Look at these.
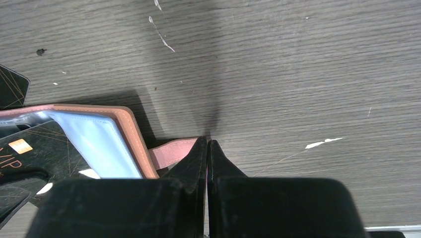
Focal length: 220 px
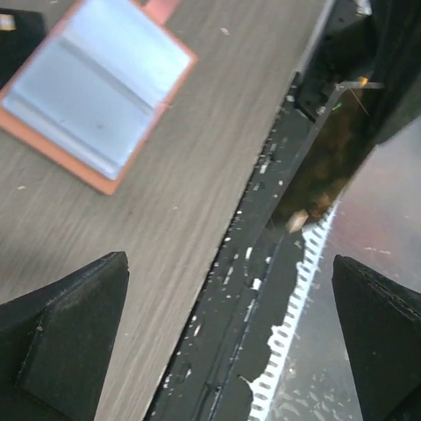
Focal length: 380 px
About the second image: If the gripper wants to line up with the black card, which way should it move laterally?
left

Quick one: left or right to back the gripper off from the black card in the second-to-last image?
right

